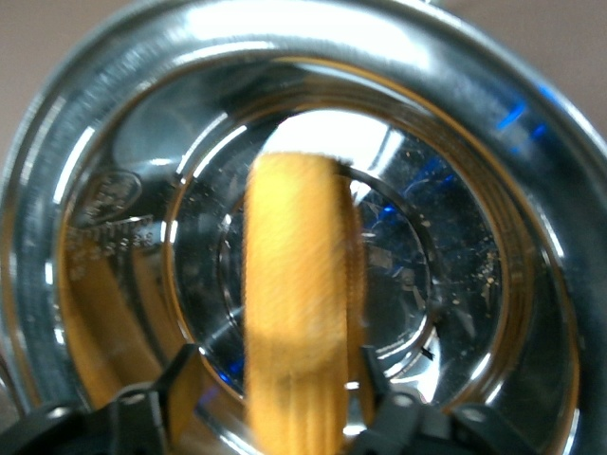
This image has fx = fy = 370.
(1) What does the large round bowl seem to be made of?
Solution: Shiny metal
(2) How far are point [322, 202] and the corn located at [277, 368] from each other?
Solution: 6.7 cm.
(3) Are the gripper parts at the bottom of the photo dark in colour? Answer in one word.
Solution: Yes
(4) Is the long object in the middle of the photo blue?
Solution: No, it is yellow-orange.
(5) How far away does point [284, 391] sit from the point where this was shot?
Solution: 14.1 cm.
(6) Which would the camera see as farther away: point [239, 152] or point [298, 379]?
Solution: Point [239, 152].
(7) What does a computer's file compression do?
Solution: It makes files take up less storage space.
(8) If I'm looking through this camera, how far away is the corn located at [277, 368]?
Solution: 14.2 cm.
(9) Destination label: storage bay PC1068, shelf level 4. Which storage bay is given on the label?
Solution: The label gives storage bay PC1068.
